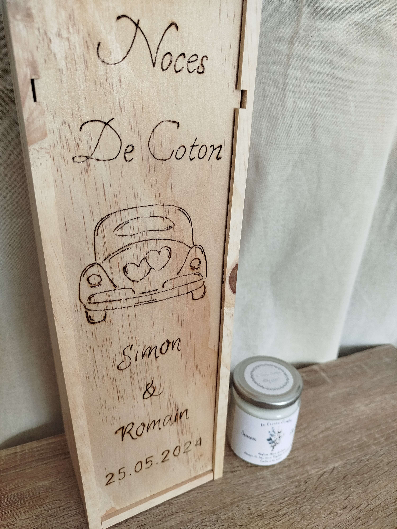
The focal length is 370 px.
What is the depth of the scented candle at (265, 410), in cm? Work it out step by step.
Opposite edges: (269, 356), (256, 464)
Real size ≈ 9.7 cm
Size in the image = √((269 - 256)² + (464 - 356)²) = 109 px
Depth = focal length · real size / size in the image = 370 · 9.7 / 109 = 32.9 cm
